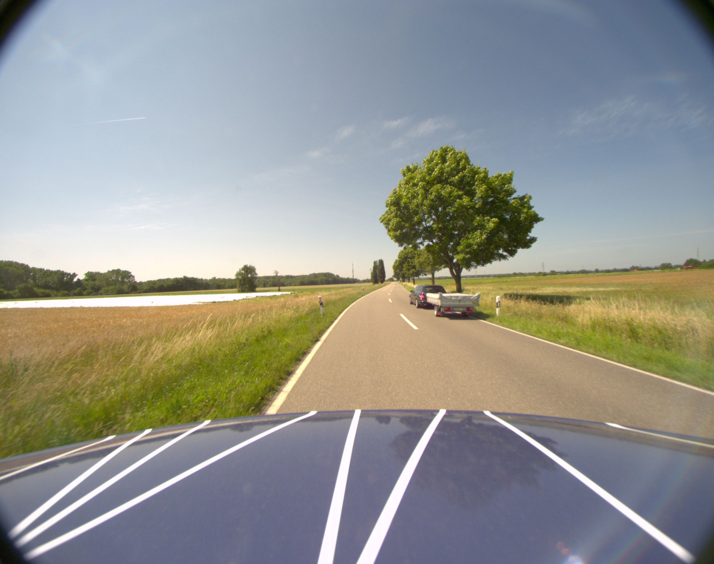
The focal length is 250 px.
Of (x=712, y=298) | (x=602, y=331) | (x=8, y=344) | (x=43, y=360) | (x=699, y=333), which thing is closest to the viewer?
(x=699, y=333)

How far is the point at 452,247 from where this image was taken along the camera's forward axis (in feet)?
76.2

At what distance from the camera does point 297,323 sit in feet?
36.2

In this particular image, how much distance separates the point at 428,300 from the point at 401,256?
60.3 m

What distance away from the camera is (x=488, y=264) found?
19.4 metres

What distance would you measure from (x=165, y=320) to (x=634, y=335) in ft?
78.2

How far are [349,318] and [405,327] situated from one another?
3.24 m

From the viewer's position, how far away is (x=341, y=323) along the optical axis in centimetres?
1027

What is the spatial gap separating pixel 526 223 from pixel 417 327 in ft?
44.6

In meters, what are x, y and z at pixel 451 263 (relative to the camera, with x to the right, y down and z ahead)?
(8.23, -1.89, 22.15)

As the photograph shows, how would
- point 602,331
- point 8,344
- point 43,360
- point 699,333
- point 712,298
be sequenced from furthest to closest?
point 712,298 > point 8,344 > point 43,360 > point 602,331 > point 699,333

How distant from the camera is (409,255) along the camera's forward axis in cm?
7092

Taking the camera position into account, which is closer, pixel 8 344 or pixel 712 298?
pixel 8 344

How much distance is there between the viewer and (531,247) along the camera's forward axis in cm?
1981

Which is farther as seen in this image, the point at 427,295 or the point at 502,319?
the point at 427,295

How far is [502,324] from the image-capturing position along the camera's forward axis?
9283 millimetres

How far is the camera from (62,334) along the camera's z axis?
526 inches

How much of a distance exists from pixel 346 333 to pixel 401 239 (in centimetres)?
1275

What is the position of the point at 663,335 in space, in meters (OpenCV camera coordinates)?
(6.82, 1.12, 5.61)

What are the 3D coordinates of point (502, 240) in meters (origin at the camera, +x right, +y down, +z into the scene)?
(9.52, -2.92, 16.62)

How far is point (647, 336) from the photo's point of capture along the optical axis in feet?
19.7

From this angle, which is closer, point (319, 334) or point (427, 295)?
point (319, 334)

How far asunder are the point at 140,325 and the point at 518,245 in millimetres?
26202
